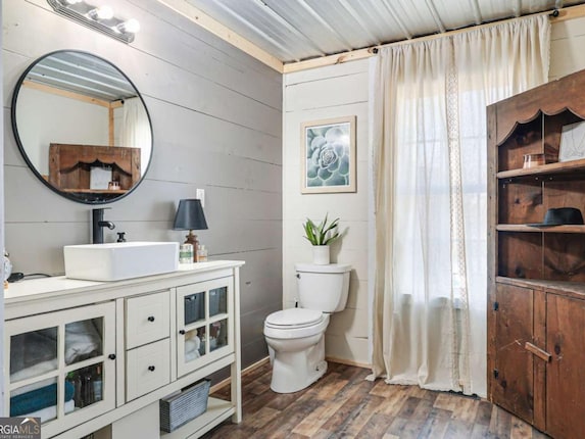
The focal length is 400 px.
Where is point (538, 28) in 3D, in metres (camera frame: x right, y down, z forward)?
(1.53, -1.19, 2.47)

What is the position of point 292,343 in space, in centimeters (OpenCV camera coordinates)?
(0, 81, 263)

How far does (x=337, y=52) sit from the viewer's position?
319 centimetres

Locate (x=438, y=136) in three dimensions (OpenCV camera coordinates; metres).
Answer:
(1.00, -0.57, 2.74)

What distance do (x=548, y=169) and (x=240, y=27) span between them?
2121 mm

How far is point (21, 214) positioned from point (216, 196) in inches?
47.8

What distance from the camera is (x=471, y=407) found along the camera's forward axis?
2.44 m

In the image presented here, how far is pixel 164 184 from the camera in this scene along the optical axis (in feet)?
7.70

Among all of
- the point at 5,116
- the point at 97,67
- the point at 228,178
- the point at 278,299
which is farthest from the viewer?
the point at 278,299

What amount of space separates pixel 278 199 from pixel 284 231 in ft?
0.91

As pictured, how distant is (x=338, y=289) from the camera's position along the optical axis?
302cm

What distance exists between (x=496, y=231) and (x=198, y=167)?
1.89 m

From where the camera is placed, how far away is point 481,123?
261 cm

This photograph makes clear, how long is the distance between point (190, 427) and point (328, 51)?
275 centimetres

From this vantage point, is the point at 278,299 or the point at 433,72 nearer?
the point at 433,72

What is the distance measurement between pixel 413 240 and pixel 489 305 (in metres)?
0.63

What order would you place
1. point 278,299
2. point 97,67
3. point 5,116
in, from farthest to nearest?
point 278,299
point 97,67
point 5,116

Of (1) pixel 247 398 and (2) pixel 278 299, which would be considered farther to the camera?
(2) pixel 278 299

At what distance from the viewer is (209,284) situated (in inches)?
83.7

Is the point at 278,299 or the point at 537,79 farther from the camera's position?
the point at 278,299

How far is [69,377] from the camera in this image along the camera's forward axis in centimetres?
150

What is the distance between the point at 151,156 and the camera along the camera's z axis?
2252mm

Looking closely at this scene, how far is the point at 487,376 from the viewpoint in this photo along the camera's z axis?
2494 millimetres
